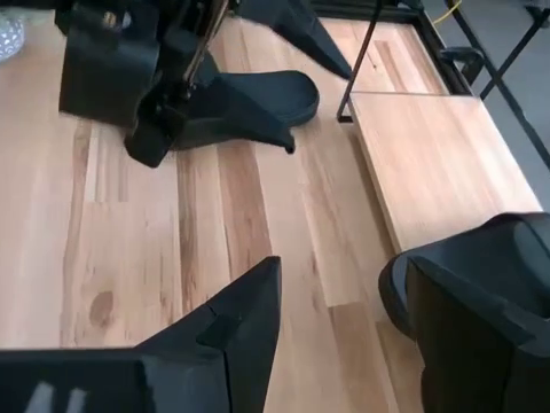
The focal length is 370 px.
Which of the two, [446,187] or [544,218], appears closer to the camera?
[544,218]

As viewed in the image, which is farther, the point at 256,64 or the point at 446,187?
the point at 256,64

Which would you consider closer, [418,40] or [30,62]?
[30,62]

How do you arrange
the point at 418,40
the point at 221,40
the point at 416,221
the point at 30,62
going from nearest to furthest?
the point at 416,221, the point at 30,62, the point at 221,40, the point at 418,40

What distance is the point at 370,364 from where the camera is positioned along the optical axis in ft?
1.089

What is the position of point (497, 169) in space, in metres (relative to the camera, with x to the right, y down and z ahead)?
(0.271, -0.045, 0.424)

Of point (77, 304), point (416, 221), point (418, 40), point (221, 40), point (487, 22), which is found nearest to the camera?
point (77, 304)

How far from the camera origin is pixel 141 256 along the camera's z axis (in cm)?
35.8

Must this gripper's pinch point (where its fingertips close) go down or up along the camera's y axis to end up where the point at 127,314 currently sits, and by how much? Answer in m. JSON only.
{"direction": "down", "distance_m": 0.074}

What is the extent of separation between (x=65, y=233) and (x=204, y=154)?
0.156 metres

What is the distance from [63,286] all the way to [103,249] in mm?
43

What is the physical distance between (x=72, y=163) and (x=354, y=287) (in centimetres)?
31.3

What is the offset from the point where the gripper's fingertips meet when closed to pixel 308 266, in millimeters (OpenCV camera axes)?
(13, 42, 267)

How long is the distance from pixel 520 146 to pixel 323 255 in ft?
6.914

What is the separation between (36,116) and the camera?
1.393 ft

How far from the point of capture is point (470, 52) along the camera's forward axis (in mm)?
560

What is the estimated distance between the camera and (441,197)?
1.276ft

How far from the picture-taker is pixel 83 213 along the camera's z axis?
1.222ft

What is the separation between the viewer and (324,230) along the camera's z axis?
39.8cm

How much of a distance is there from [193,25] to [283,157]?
272 millimetres

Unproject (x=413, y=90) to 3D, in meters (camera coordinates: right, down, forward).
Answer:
(0.210, -0.176, 0.544)

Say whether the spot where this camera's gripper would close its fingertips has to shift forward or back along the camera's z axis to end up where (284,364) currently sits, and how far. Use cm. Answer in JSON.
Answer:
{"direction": "forward", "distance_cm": 21.6}

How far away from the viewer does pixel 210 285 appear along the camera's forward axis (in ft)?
1.157

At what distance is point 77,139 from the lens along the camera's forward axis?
0.416m

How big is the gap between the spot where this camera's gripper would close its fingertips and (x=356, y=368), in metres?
0.261

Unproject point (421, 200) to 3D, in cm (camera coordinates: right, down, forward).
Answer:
(15.7, -0.7, 38.4)

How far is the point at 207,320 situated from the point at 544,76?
298.7 centimetres
